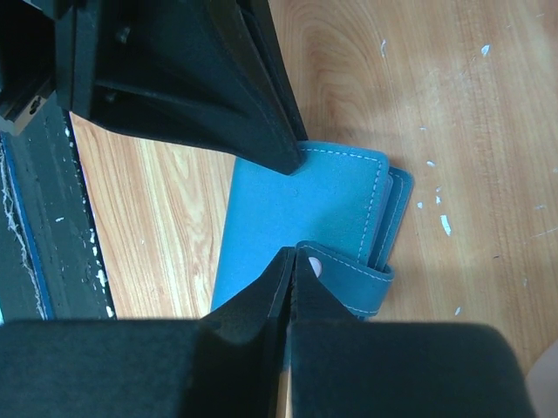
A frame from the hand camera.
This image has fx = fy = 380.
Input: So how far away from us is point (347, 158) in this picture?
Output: 5.8 inches
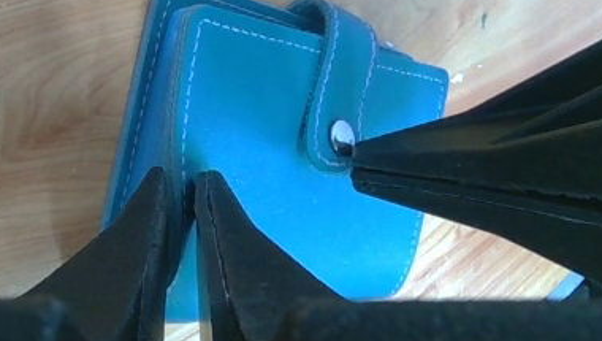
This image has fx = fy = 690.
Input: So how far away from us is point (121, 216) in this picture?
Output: 4.4 inches
